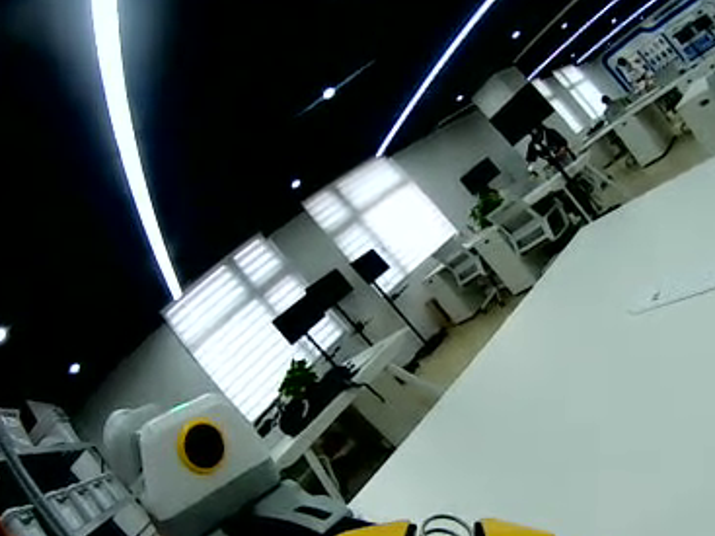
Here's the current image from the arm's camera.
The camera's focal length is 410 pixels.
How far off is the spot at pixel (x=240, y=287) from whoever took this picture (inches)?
Roughly 191.2 in from the viewpoint.

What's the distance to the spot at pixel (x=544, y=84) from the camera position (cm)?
Approximately 527.8 cm.

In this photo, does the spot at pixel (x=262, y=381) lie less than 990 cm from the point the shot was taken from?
yes

